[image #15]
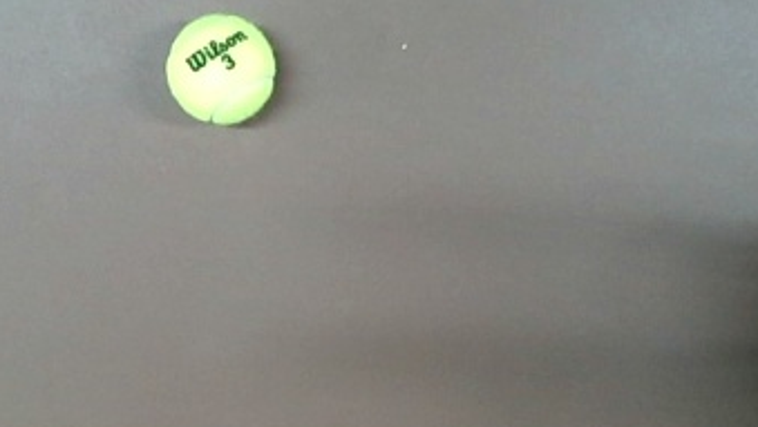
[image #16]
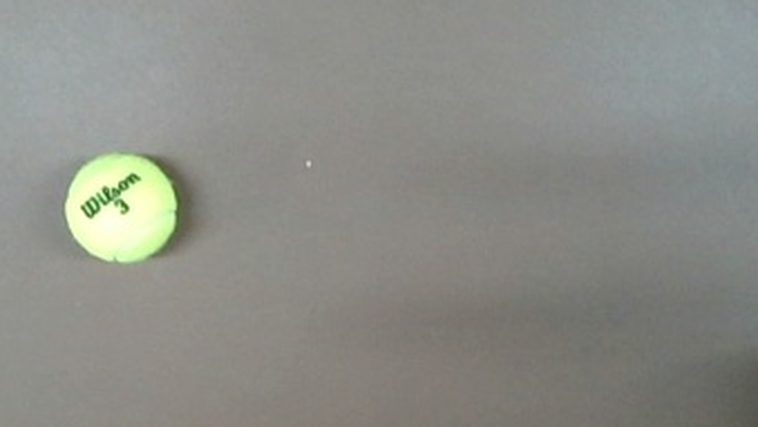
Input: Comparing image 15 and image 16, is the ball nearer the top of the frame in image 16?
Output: no
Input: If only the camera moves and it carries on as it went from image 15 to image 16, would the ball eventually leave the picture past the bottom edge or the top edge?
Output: the bottom edge
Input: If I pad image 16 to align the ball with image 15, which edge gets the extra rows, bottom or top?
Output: bottom
